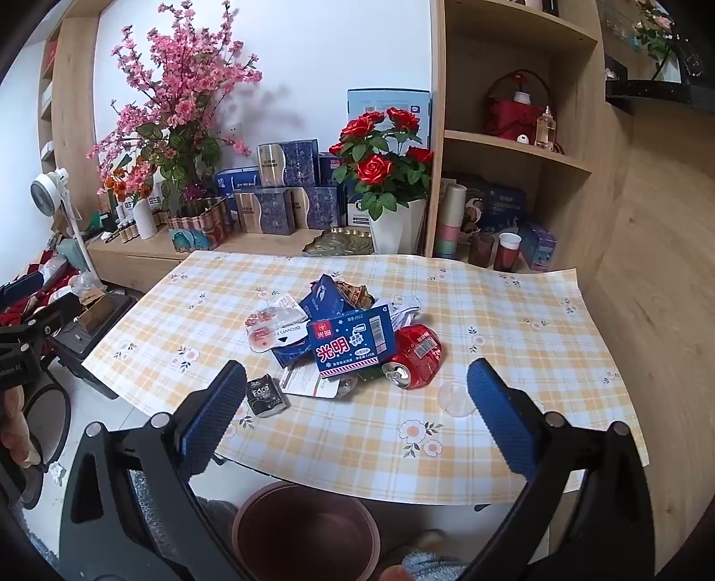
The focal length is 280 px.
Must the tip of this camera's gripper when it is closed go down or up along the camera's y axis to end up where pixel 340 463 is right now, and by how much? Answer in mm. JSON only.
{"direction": "down", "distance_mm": 200}

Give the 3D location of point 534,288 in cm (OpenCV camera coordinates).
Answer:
(47.5, 0.7, 63.3)

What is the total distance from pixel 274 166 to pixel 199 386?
2.445ft

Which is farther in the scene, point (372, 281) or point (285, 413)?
point (372, 281)

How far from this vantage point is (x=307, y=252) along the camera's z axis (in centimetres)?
83.8

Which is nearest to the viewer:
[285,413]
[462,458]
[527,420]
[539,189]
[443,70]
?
[527,420]

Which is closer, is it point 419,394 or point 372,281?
point 419,394

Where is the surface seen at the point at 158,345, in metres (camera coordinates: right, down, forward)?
(-0.434, 0.128, 0.474)

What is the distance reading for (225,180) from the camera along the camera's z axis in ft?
3.315

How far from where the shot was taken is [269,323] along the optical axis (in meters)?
0.468

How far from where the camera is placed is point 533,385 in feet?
1.295

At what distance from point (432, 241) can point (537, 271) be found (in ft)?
1.293

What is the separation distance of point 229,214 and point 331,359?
86.5 cm

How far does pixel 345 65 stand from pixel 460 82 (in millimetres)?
407

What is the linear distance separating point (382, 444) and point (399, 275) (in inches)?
17.01

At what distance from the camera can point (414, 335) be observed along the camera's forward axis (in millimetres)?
437

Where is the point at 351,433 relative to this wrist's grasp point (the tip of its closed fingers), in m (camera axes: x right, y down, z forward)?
(-0.011, 0.173, 0.223)

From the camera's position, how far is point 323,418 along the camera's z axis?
1.222 ft

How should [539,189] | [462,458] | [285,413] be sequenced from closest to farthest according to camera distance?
[462,458], [285,413], [539,189]

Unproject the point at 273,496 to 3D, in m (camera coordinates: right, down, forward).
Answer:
(-0.162, 0.404, 0.398)

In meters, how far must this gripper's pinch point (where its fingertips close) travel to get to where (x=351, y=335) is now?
0.242

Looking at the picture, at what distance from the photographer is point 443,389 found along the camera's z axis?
41.0 centimetres

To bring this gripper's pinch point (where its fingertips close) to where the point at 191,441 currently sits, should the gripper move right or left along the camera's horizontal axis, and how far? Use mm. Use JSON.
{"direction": "left", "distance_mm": 51}

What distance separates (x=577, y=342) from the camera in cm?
46.4

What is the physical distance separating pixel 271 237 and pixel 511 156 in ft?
3.002

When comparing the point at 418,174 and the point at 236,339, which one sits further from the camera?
the point at 418,174

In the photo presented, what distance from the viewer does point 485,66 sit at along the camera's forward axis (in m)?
0.615
